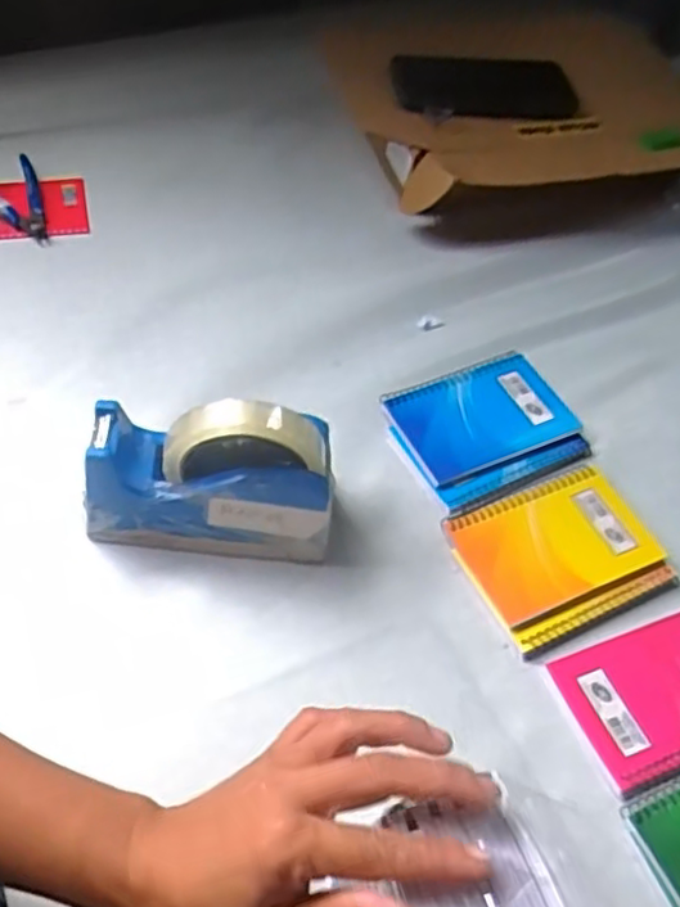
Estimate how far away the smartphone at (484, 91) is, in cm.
76.5
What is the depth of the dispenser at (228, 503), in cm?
50.3
